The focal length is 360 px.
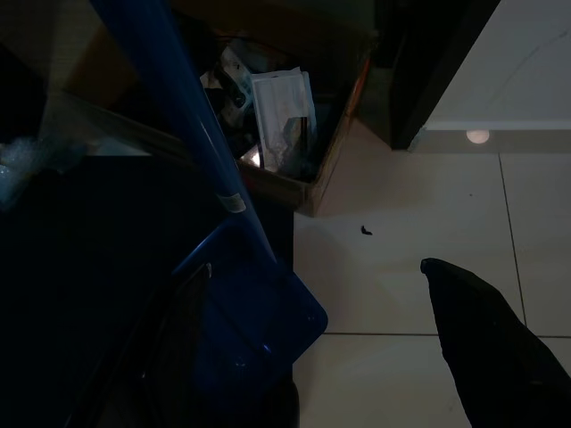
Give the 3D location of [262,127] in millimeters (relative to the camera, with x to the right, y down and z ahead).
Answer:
(-34, -136, 600)

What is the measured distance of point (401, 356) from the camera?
0.618 metres

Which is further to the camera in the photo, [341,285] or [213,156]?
[341,285]

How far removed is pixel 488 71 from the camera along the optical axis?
0.504 m

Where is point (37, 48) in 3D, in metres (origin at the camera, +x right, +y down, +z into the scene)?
(-0.564, -0.369, 0.822)

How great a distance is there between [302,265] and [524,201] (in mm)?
455

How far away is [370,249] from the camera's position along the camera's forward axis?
667 mm

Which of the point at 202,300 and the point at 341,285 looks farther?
the point at 341,285

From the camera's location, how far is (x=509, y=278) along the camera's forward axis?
65.9cm

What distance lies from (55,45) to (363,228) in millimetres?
807

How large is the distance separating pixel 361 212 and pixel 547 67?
35.4cm

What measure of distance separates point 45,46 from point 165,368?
3.283 feet

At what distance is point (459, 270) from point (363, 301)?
1.898 feet

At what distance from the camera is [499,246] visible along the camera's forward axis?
673 millimetres

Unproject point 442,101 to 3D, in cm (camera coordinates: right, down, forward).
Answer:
(25.7, -17.3, 57.0)

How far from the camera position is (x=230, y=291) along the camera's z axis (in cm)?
64.1

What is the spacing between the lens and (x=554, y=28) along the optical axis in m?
0.432

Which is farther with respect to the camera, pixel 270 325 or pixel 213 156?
pixel 270 325

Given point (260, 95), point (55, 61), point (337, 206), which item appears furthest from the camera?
point (55, 61)

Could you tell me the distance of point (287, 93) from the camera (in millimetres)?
601

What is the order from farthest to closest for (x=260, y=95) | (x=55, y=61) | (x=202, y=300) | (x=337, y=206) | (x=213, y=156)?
(x=55, y=61) → (x=337, y=206) → (x=260, y=95) → (x=213, y=156) → (x=202, y=300)

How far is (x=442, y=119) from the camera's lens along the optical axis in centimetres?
62.2

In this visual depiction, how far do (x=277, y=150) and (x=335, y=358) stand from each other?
1.231ft
